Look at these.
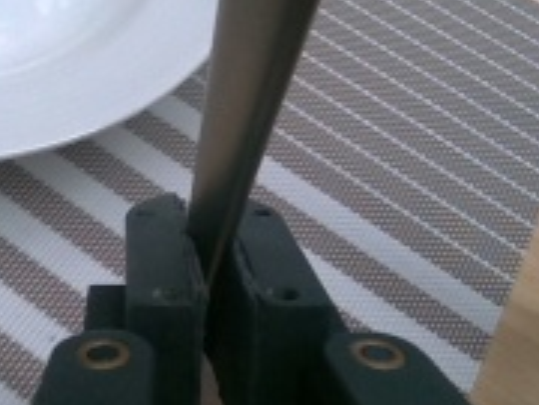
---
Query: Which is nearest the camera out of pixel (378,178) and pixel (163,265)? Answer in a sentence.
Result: From the camera's viewpoint, the closer of pixel (378,178) and pixel (163,265) is pixel (163,265).
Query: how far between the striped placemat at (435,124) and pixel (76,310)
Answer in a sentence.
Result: Measured in 3D, the distance from the striped placemat at (435,124) to pixel (76,310) is 6.1 inches.
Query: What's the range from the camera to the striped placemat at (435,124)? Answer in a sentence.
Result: The distance between the lens and the striped placemat at (435,124) is 10.4 inches.
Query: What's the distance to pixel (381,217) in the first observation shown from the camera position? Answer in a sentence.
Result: The camera is separated from pixel (381,217) in the first observation shown by 9.3 inches.
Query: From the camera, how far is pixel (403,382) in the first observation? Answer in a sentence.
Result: Measured from the camera, pixel (403,382) in the first observation is 2.7 inches away.
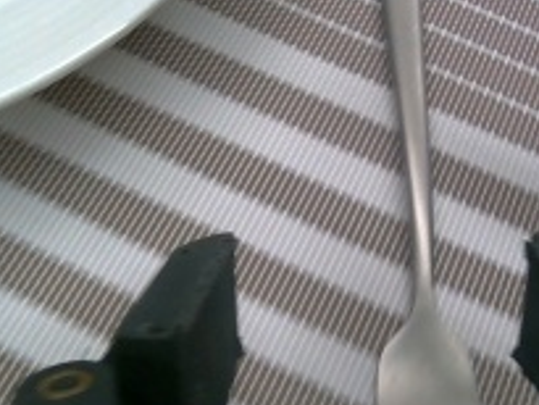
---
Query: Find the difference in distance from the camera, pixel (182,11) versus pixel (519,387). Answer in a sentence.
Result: In this image, pixel (182,11) is behind pixel (519,387) by roughly 1.6 inches.
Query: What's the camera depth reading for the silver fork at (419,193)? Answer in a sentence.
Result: The camera depth at the silver fork at (419,193) is 5.6 inches.
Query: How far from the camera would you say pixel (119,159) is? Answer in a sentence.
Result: Looking through the camera, pixel (119,159) is about 5.9 inches away.
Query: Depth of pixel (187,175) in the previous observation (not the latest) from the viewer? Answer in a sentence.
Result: The depth of pixel (187,175) in the previous observation (not the latest) is 8.6 inches.
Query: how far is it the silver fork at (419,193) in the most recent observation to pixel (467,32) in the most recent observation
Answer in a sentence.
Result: distance from the silver fork at (419,193) in the most recent observation to pixel (467,32) in the most recent observation is roughly 2.2 inches
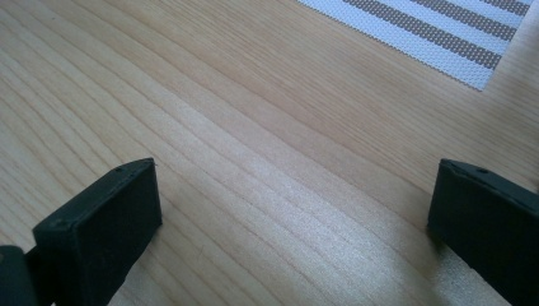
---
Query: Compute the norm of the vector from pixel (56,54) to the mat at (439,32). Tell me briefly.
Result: Straight-line distance, pixel (56,54) to the mat at (439,32): 7.4 inches.
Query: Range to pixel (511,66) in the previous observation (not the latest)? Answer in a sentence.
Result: From the look of it, pixel (511,66) in the previous observation (not the latest) is 6.2 inches from the camera.
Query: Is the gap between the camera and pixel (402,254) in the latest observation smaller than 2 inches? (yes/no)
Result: No
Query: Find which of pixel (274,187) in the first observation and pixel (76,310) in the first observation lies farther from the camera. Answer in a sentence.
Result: Of pixel (274,187) in the first observation and pixel (76,310) in the first observation, the more distant from the viewpoint is pixel (274,187) in the first observation.
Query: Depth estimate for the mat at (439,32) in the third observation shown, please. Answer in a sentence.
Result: The range from the camera to the mat at (439,32) in the third observation shown is 5.4 inches.
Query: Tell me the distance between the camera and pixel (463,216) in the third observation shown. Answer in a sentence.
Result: Relative to the camera, pixel (463,216) in the third observation shown sits at a depth of 2.8 inches.
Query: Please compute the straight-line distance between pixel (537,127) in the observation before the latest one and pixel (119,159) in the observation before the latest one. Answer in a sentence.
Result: The vector from pixel (537,127) in the observation before the latest one to pixel (119,159) in the observation before the latest one has a length of 4.4 inches.
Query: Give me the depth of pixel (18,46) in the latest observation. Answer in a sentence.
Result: From the look of it, pixel (18,46) in the latest observation is 5.3 inches from the camera.
